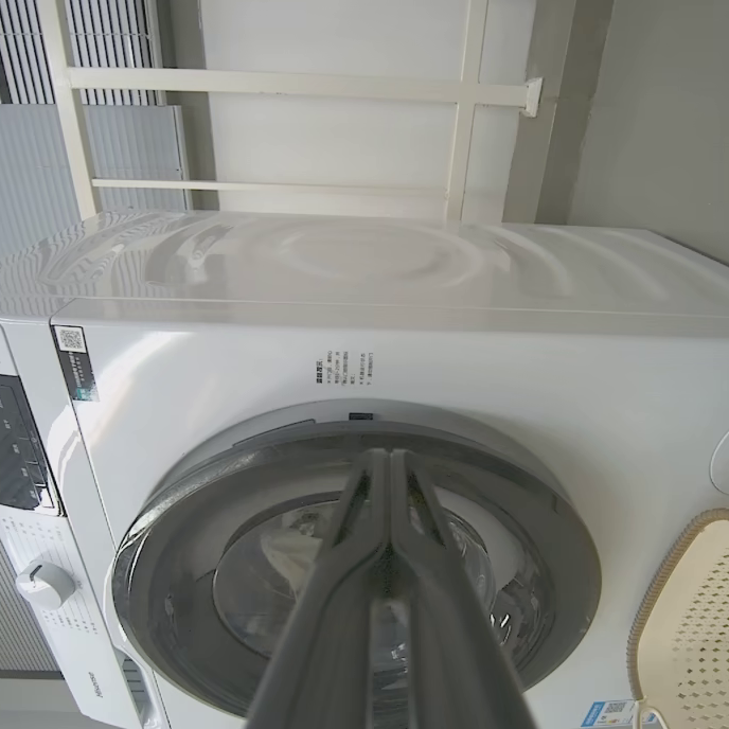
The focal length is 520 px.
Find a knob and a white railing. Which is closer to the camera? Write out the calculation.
Knob: at (47, 586), depth ≈ 50.8 cm
White railing: at (461, 91), depth ≈ 96.4 cm
Compare the depths: 50.8 < 96.4
Answer: knob
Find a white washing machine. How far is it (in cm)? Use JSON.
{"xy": [188, 353], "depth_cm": 39.1}
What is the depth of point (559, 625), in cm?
49.2
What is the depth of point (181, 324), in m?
0.383
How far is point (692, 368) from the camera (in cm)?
40.7
